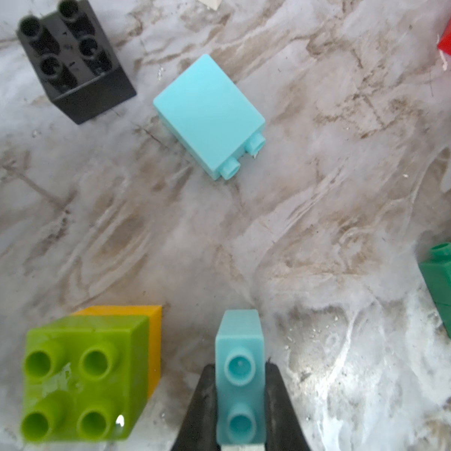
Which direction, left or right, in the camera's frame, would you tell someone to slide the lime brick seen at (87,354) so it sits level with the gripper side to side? right
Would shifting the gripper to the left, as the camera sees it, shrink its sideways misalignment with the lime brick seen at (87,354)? yes
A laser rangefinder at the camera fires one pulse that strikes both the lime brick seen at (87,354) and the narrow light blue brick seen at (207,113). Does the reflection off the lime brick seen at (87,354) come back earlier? yes
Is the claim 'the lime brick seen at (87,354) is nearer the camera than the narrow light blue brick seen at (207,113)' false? no
